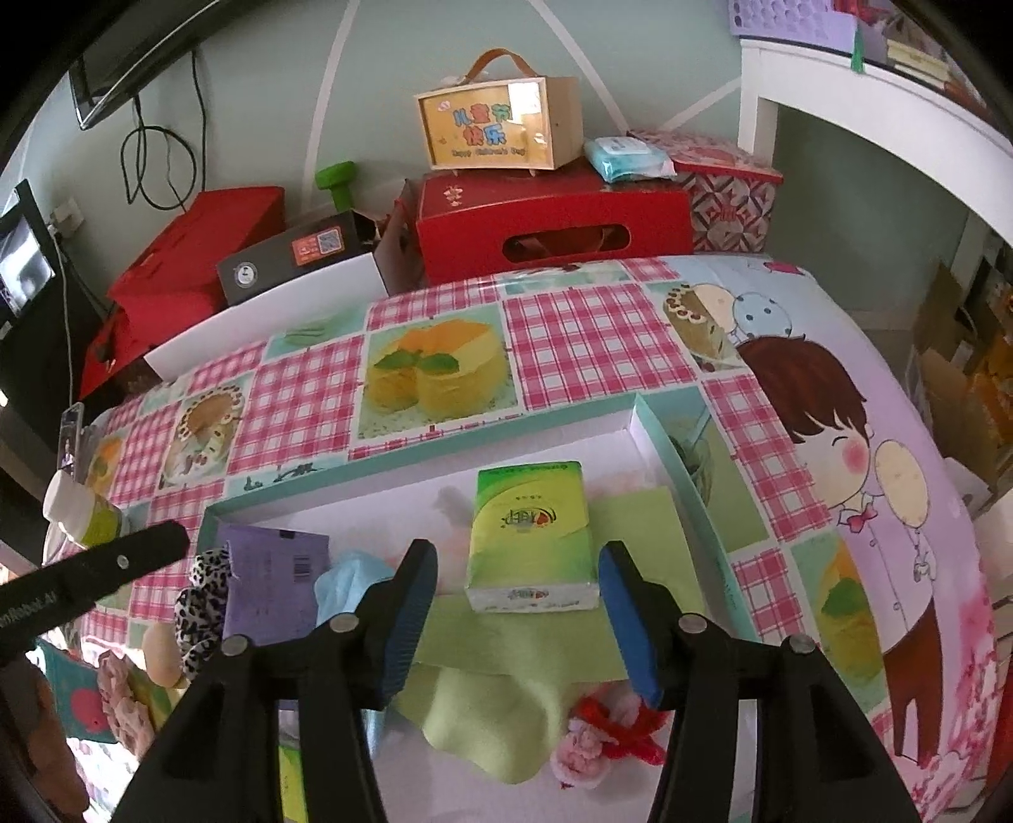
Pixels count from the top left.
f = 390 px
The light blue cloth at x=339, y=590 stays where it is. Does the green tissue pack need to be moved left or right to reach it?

left

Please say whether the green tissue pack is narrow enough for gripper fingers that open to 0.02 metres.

no

